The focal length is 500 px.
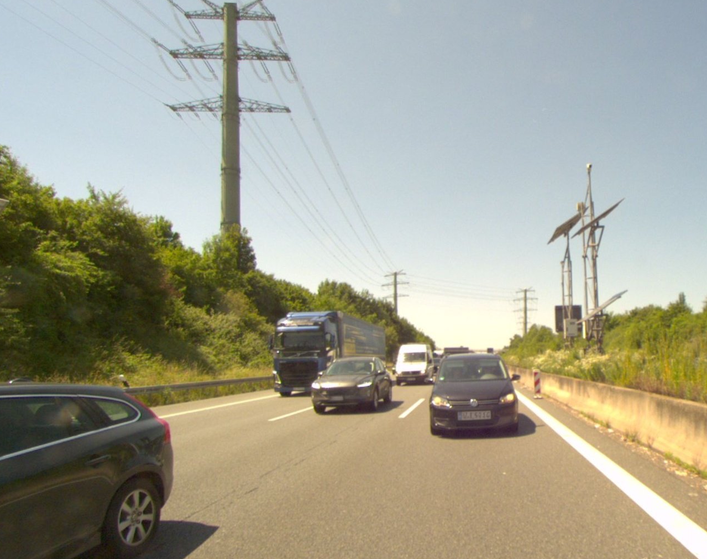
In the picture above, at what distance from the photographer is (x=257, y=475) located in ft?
25.4

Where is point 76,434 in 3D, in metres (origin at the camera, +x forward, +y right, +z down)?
(4.19, -1.95, 1.17)

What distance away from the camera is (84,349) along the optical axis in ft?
87.5

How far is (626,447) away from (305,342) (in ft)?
63.6

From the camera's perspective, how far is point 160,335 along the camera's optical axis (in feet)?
118

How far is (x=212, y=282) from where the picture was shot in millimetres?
46366

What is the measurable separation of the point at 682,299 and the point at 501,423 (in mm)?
72746

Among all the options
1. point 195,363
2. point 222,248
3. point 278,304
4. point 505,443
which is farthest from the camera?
point 278,304

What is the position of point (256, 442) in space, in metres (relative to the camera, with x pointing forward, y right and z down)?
(10.99, -1.92, 3.44)

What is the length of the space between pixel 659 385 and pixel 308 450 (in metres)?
6.66

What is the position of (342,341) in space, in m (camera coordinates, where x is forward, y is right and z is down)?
(25.95, -0.34, 3.14)

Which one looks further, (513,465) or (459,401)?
(459,401)

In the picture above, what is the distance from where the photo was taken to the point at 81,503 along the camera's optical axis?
3901 millimetres

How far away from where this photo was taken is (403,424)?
488 inches

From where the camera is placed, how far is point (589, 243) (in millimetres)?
14611

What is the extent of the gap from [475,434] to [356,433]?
2813 millimetres

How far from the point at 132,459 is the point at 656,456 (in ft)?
21.0

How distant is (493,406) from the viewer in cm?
866

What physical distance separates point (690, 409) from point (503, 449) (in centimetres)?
326

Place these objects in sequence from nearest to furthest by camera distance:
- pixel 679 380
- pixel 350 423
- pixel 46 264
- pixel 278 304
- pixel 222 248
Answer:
pixel 679 380 < pixel 350 423 < pixel 46 264 < pixel 222 248 < pixel 278 304

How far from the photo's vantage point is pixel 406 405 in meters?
17.4

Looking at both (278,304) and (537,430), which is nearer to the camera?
(537,430)

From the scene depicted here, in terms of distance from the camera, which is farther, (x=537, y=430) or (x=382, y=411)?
(x=382, y=411)
